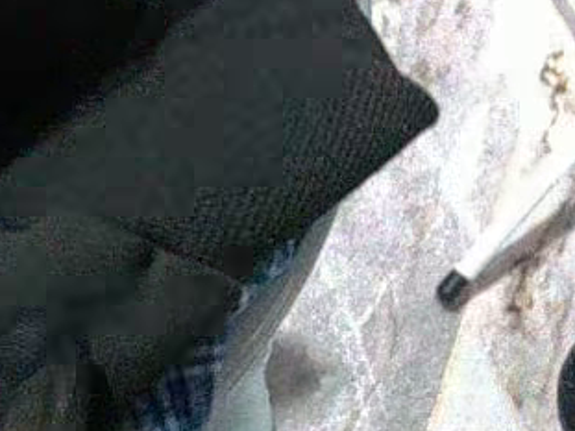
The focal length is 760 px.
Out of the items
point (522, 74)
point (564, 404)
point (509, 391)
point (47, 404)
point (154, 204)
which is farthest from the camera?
point (522, 74)

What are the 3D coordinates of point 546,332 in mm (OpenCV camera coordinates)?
(283, 128, 816)

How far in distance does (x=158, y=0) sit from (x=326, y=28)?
0.109 feet

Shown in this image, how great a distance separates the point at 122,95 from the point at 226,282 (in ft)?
0.141

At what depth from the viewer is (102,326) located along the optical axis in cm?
11.0

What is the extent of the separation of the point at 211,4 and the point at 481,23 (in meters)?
0.894

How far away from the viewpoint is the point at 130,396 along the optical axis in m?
0.110

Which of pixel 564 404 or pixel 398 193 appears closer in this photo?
pixel 564 404

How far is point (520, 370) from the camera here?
0.793 m

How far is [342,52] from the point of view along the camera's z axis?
0.138 metres

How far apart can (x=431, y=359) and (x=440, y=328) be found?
0.122 feet

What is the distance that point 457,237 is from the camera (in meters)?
0.849

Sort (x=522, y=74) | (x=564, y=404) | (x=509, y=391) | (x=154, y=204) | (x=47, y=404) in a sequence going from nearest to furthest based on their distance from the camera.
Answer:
1. (x=47, y=404)
2. (x=564, y=404)
3. (x=154, y=204)
4. (x=509, y=391)
5. (x=522, y=74)

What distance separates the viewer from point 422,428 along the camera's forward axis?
752mm

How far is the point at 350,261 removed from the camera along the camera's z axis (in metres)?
0.818

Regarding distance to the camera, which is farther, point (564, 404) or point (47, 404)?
point (564, 404)

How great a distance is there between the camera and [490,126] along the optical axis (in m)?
0.918

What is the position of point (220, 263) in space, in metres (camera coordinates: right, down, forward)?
(-0.011, 0.008, 0.120)

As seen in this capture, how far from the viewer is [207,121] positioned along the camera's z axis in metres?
0.132

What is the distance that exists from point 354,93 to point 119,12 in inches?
1.80

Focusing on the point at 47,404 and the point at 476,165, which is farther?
the point at 476,165

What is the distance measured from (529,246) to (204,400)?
2.601 feet

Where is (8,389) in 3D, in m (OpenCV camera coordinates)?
(-0.027, 0.017, 0.072)
